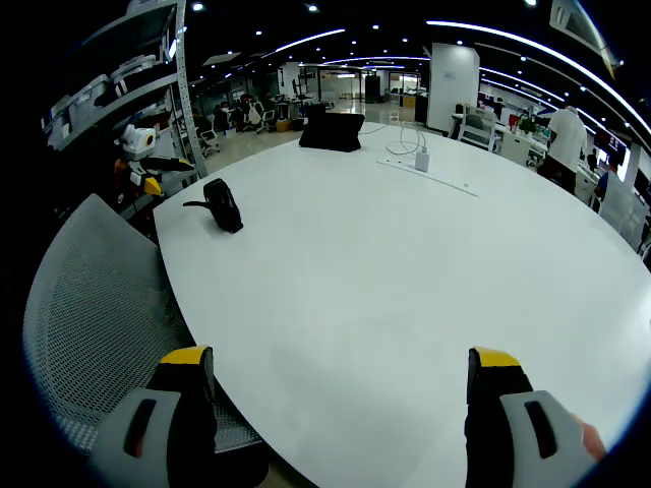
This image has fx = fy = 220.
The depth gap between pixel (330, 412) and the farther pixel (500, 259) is twelve centimetres.
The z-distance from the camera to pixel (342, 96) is five hundred nine centimetres.
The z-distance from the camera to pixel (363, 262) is twenty-nine centimetres.
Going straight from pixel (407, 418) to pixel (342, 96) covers six hundred seventy-four centimetres.
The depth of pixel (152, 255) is thirty-two centimetres.
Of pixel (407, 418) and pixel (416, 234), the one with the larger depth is pixel (416, 234).
